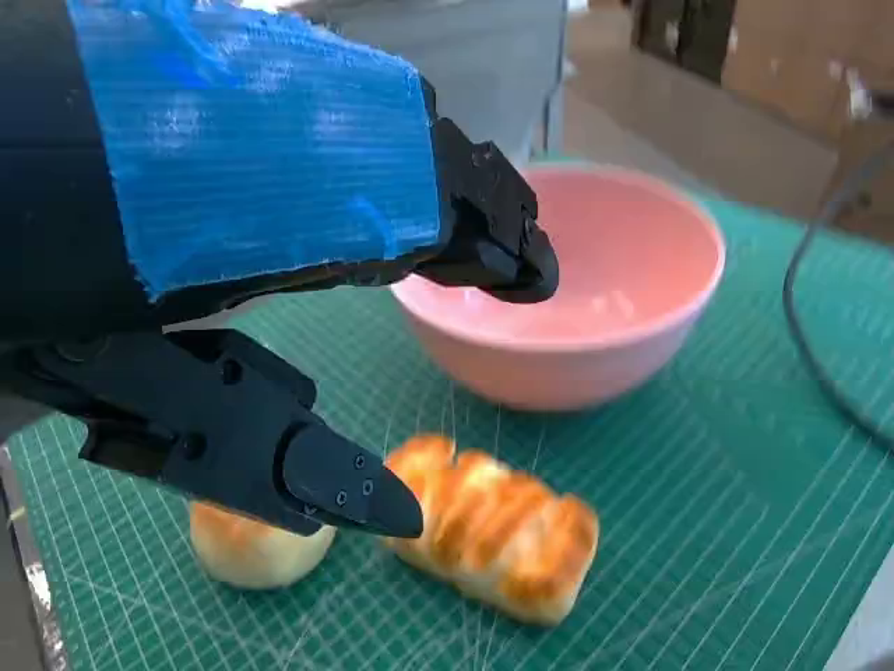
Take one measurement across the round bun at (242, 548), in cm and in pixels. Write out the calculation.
Real size: about 6.3 cm
Edges: (190, 539), (317, 563)
Size in pixels = sqrt((317 - 190)^2 + (563 - 539)^2) = 129 px
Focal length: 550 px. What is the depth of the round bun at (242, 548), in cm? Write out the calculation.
Distance from the camera = focal length * real size / size in pixels = 550 * 6.3 / 129 = 26.9 cm
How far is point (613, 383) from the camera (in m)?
0.281
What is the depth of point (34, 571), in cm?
29.9
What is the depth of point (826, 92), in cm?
196.5
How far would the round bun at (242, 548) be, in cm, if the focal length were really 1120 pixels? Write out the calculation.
Distance from the camera = focal length * real size / size in pixels = 1120 * 6.3 / 129 = 54.7 cm
